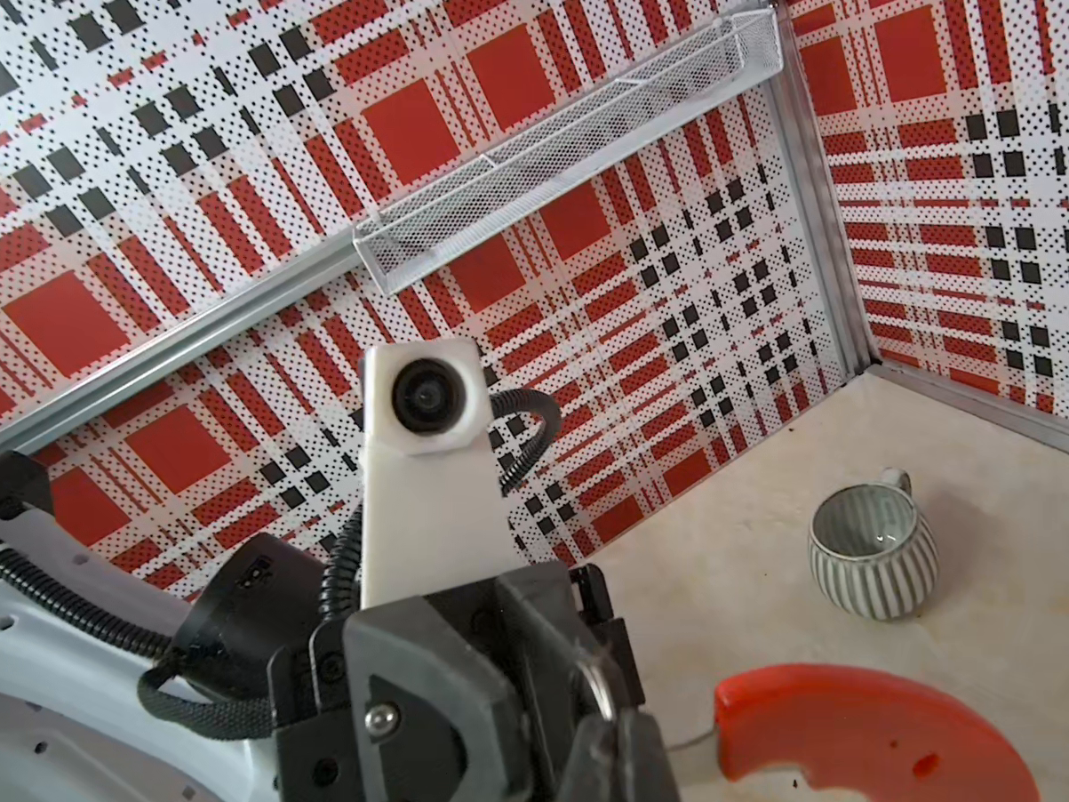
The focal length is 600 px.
how wide the striped grey mug seen at (865, 573) is? No need to be exact. -> Approx. 4 in.
What's the depth to the striped grey mug seen at (865, 573)? No need to be exact. -> Approx. 18 in.
